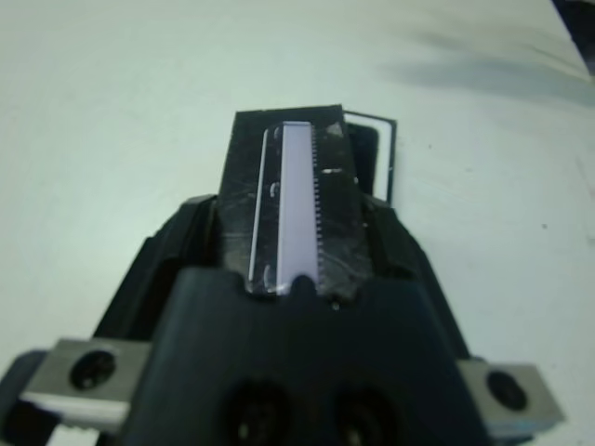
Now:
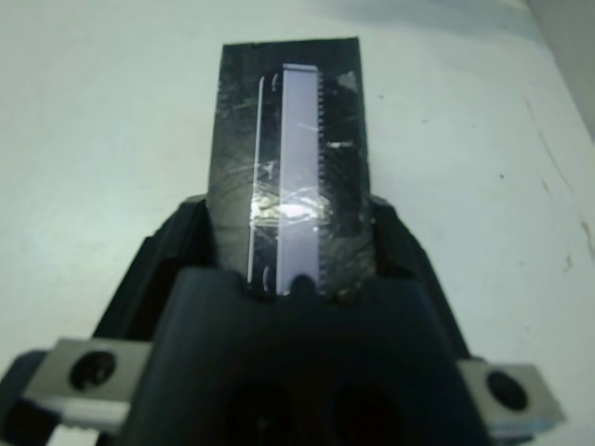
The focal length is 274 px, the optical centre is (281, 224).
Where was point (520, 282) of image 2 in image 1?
[556, 328]
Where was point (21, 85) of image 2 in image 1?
[164, 119]
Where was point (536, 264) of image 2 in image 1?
[576, 315]
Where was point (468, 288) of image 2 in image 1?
[500, 323]
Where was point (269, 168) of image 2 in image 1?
moved
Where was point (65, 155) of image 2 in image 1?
[186, 168]
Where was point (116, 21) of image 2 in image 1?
[233, 81]
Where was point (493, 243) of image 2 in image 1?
[531, 288]
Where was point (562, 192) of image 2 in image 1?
out of view
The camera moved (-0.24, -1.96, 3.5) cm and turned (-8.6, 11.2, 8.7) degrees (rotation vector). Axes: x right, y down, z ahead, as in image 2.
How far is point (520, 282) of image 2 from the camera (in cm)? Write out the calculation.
In image 1: (556, 328)
Lens distortion: too large to triangulate
Depth by eye ≈ 14.6 cm
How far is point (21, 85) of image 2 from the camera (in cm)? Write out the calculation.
In image 1: (164, 119)
Lens distortion: too large to triangulate
Depth by eye ≈ 15.0 cm
